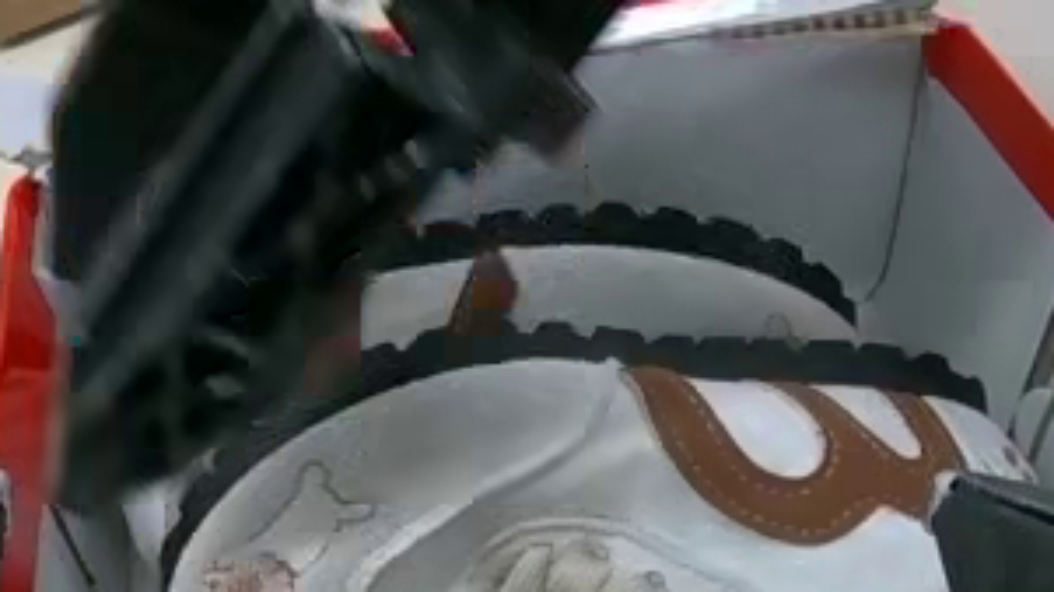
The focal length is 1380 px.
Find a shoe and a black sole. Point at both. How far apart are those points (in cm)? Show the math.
Shoe: at (519, 502), depth ≈ 22.0 cm
Black sole: at (386, 369), depth ≈ 23.4 cm
Gap in the image plane ≈ 3.0 cm
Depth gap = 23.4 - 22.0 = 1.4 cm
Distance = sqrt(gap in the image plane^2 + depth gap^2) = sqrt(3.0^2 + 1.4^2) = 3.3 cm
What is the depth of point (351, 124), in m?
0.161
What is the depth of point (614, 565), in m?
0.217
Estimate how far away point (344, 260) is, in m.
0.185
